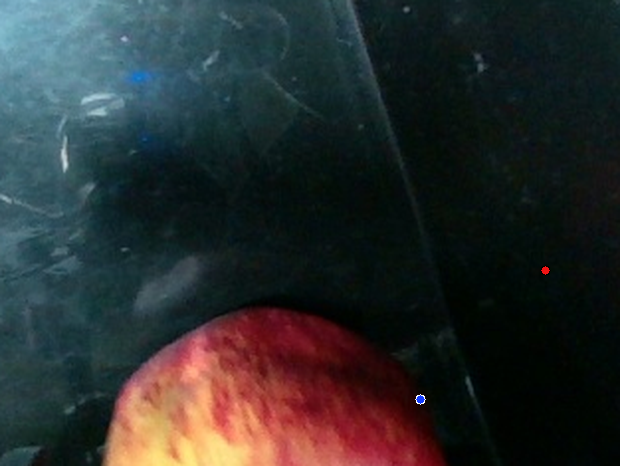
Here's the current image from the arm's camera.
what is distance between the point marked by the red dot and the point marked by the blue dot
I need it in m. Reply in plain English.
approx 0.032 m
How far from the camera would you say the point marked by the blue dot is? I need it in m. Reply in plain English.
The point marked by the blue dot sits about 0.141 m away.
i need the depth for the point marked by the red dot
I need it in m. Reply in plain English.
0.133 m or so.
